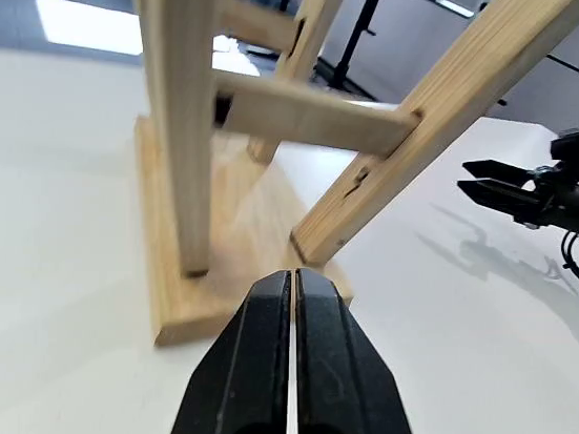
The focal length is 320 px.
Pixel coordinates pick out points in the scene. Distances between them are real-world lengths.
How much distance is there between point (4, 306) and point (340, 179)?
0.22 metres

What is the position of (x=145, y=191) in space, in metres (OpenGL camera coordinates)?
(-0.114, 0.019, -0.262)

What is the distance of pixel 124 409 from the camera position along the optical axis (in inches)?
6.34

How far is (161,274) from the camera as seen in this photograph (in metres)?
0.20

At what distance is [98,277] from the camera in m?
0.21

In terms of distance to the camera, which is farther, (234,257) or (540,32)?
(234,257)

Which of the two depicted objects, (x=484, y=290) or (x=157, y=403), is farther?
(x=484, y=290)

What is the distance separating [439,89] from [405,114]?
0.064 feet

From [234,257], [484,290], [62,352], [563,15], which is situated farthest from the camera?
[484,290]

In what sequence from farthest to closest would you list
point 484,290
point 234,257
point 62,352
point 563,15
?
point 484,290, point 234,257, point 62,352, point 563,15

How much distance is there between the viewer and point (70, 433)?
14.7cm

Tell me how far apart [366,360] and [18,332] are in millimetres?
205

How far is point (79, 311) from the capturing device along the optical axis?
0.20m

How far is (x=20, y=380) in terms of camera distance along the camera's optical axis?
158 millimetres

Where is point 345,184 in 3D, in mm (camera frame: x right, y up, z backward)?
(38, 22, -220)

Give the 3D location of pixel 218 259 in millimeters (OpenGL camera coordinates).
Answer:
(-50, -30, -224)

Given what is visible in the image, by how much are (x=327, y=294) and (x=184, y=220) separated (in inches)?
4.57

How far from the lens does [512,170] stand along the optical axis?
395 millimetres

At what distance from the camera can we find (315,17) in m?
0.28

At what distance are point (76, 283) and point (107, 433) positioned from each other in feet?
0.32

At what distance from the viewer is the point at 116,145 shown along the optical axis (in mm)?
332

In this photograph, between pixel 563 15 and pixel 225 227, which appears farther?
pixel 225 227

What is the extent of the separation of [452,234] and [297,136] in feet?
1.06
